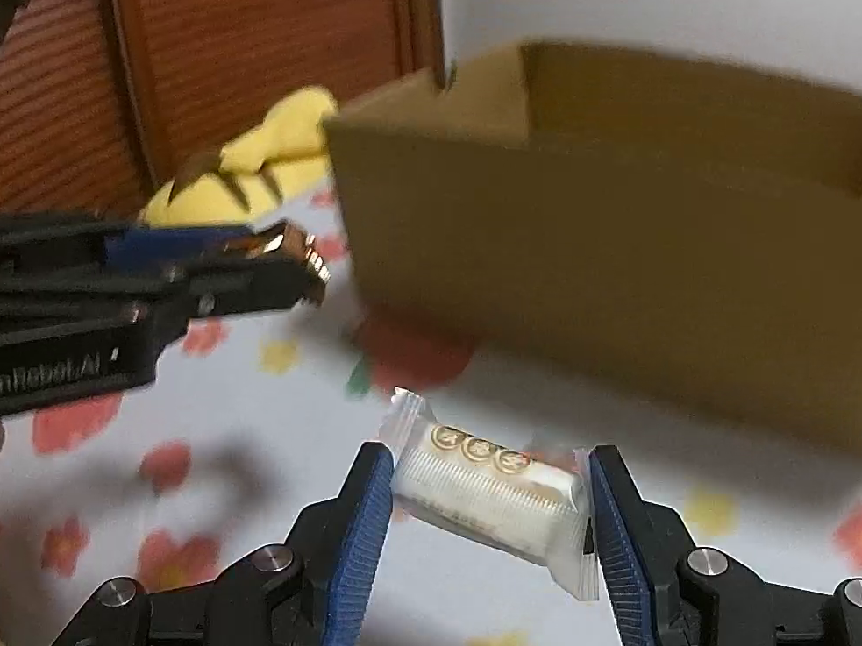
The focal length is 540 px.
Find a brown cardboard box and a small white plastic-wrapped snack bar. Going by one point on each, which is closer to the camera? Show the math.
Brown cardboard box: pixel (732, 241), depth ≈ 17.8 cm
Small white plastic-wrapped snack bar: pixel (484, 490), depth ≈ 11.2 cm
Comparison: 11.2 < 17.8
Closer: small white plastic-wrapped snack bar
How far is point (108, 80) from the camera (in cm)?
63.6
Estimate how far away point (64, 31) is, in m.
0.533
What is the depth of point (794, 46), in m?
1.499
